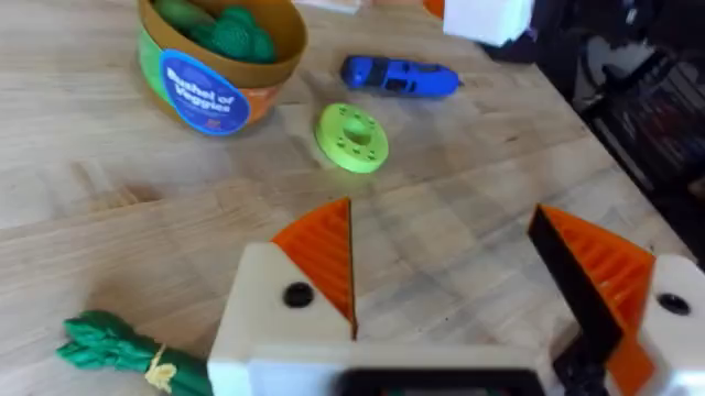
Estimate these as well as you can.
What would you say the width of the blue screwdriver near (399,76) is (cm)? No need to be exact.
It's about 5 centimeters across.
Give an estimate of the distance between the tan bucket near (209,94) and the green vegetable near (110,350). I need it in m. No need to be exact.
0.20 meters
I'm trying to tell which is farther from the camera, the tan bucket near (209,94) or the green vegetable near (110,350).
The tan bucket is the farther one.
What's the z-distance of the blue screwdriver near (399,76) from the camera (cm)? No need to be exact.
53 centimeters from the camera.
